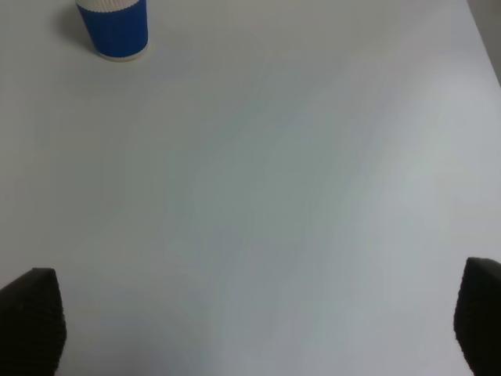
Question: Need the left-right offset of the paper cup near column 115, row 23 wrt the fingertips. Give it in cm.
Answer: left by 13.7 centimetres

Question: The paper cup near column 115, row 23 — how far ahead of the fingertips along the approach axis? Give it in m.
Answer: 0.409 metres

